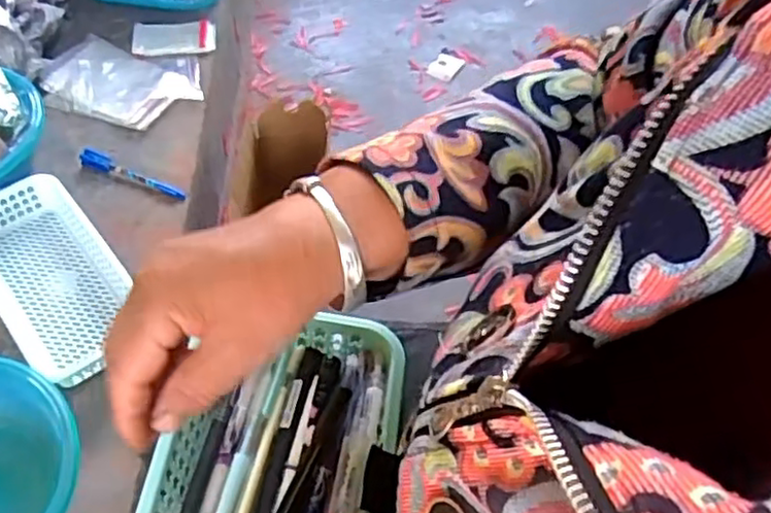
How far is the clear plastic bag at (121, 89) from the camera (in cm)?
100.3
